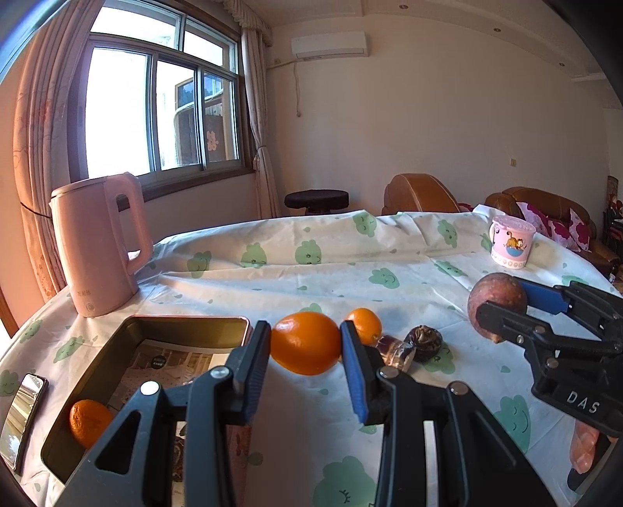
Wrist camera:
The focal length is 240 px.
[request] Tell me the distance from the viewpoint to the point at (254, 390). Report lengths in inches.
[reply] 3.0 inches
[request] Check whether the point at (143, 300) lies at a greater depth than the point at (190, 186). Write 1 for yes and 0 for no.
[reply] 0
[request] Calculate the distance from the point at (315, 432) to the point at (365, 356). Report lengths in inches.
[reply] 4.1 inches
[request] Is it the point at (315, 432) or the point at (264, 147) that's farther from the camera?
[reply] The point at (264, 147)
